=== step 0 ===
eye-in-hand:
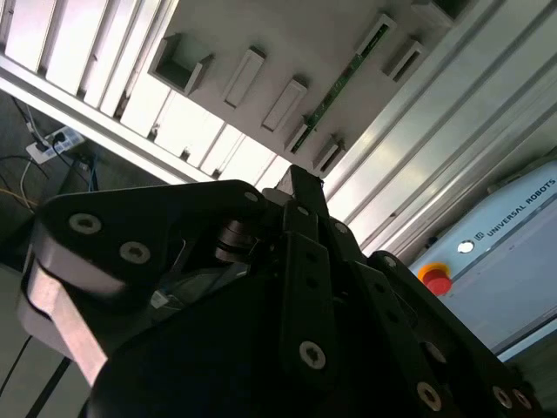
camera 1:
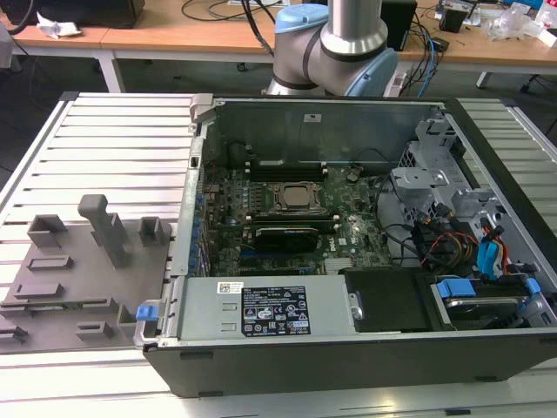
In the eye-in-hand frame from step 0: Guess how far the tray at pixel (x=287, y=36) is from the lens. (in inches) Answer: 12.0 inches
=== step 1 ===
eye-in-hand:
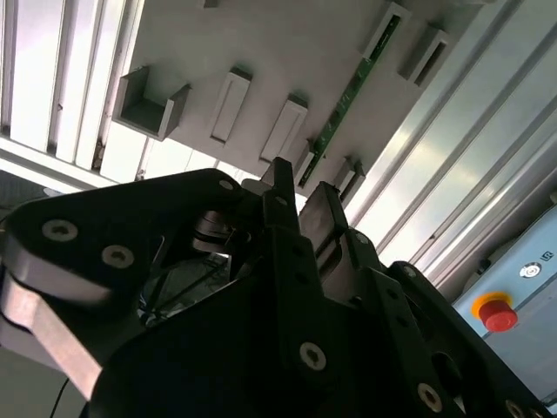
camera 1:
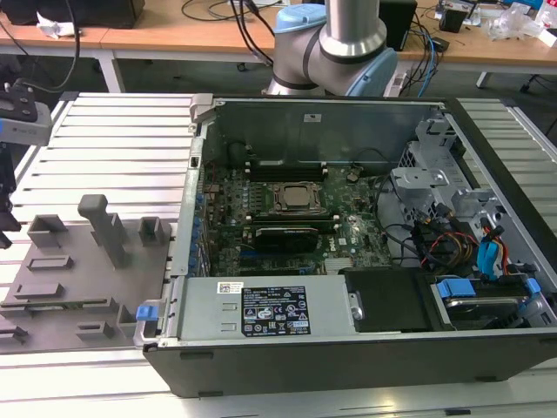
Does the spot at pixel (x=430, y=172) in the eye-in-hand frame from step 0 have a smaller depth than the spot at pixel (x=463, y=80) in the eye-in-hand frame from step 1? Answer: nope
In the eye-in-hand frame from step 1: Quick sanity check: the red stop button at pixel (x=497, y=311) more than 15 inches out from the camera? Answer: nope
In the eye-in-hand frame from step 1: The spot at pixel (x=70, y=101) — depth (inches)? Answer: 11.1 inches
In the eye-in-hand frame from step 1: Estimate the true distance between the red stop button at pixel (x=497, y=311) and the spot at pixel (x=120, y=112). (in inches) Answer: 13.8 inches
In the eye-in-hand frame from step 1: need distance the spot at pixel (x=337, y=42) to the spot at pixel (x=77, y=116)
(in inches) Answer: 8.7 inches
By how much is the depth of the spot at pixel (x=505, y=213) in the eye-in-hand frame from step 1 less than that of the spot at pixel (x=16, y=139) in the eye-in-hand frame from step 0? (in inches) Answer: 38.0 inches
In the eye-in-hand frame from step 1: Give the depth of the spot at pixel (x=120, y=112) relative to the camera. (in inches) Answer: 9.4 inches
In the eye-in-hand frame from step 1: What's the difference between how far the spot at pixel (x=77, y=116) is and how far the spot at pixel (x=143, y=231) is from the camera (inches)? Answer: 8.2 inches
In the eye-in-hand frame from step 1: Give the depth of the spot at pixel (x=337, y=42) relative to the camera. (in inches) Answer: 9.6 inches
